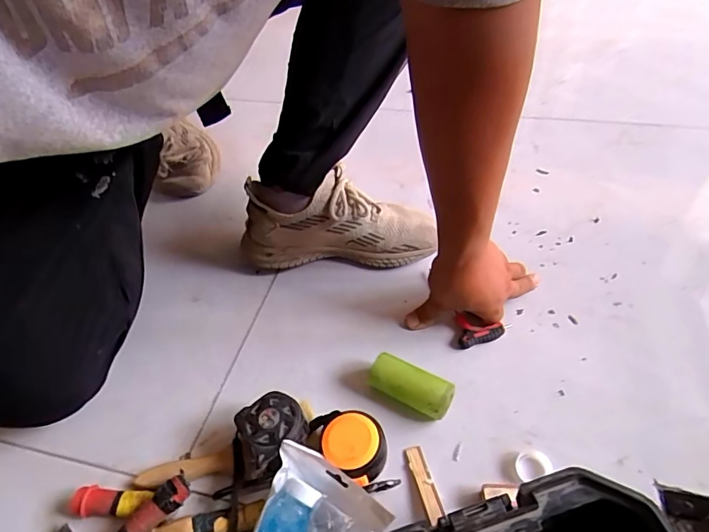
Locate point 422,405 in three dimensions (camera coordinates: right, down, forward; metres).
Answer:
(0.071, 0.146, 0.482)

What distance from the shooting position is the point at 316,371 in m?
0.548

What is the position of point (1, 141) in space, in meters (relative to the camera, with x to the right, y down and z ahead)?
(-0.187, -0.066, 0.244)

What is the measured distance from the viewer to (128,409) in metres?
0.519

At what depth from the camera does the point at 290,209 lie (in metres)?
0.615

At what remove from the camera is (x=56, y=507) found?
459 mm

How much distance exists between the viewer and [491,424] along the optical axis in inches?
19.34

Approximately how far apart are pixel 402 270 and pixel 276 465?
32.0cm

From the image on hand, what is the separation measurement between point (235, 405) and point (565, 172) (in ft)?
2.076

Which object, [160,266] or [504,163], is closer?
[504,163]

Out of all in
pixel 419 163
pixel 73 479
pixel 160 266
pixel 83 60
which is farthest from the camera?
pixel 419 163

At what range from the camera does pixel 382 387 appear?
50.1 centimetres

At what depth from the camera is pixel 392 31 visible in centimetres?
52.1

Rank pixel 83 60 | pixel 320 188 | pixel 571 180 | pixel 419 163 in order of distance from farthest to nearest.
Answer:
pixel 419 163, pixel 571 180, pixel 320 188, pixel 83 60

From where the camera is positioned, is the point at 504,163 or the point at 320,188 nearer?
the point at 504,163

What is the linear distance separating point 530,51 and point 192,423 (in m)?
0.492

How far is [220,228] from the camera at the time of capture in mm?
842

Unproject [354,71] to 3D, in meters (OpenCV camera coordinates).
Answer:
(0.000, -0.228, 0.541)

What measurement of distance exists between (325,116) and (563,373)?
1.354ft

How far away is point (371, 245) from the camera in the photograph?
2.079ft

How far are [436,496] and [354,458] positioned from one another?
87 mm

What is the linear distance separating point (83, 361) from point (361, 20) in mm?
458

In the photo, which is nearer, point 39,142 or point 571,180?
point 39,142
